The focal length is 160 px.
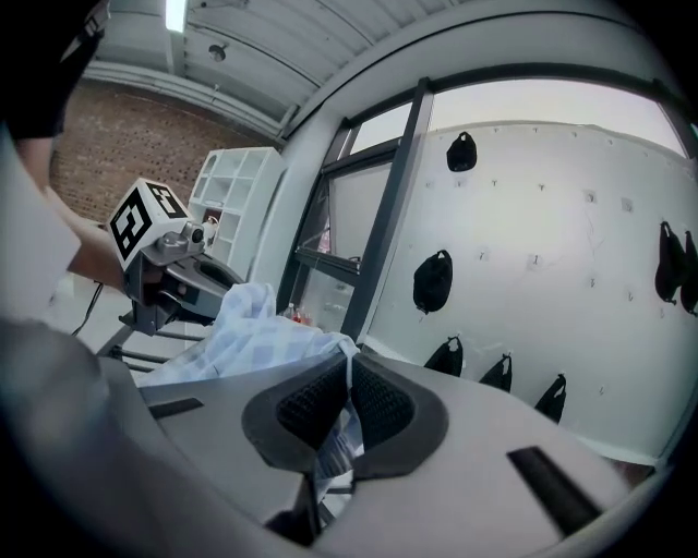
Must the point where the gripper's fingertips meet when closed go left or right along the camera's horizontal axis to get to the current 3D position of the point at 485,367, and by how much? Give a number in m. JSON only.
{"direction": "right", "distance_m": 0.468}

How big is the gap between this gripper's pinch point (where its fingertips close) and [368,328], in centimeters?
74.1

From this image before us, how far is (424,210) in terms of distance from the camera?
0.712 meters

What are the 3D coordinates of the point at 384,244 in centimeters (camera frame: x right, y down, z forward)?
(15.9, -13.0, 75.7)

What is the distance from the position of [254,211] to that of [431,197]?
1387 millimetres

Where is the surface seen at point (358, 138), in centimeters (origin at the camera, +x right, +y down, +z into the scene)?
(7.6, -130.7, 135.7)

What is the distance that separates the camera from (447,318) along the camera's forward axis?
560 mm

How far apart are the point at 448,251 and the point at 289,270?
1273mm

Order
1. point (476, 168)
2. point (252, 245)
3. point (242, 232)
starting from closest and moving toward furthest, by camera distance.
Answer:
point (476, 168), point (242, 232), point (252, 245)

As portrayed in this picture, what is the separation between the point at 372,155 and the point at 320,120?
2.983 feet

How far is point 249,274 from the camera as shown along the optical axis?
55.87 inches

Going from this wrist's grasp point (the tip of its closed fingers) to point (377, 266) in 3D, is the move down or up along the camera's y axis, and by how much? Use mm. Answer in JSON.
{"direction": "up", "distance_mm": 80}

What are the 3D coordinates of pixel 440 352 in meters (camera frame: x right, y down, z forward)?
(0.329, 0.295, 0.528)

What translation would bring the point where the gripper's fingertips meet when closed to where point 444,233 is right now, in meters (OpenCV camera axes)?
(0.402, -0.215, 0.525)

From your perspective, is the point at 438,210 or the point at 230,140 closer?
the point at 438,210

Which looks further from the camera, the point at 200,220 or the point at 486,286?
the point at 200,220

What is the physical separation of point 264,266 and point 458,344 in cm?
142.0

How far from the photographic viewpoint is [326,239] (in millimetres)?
1555

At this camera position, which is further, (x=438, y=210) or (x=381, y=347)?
(x=381, y=347)

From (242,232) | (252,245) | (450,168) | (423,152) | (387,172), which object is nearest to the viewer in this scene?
(450,168)

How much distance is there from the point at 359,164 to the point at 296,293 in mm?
1240

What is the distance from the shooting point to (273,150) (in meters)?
1.195

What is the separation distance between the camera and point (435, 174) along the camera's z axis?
0.694 metres

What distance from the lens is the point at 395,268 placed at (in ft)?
2.534

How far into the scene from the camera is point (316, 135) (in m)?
1.299

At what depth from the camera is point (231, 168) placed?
1.302 m

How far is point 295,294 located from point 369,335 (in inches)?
37.88
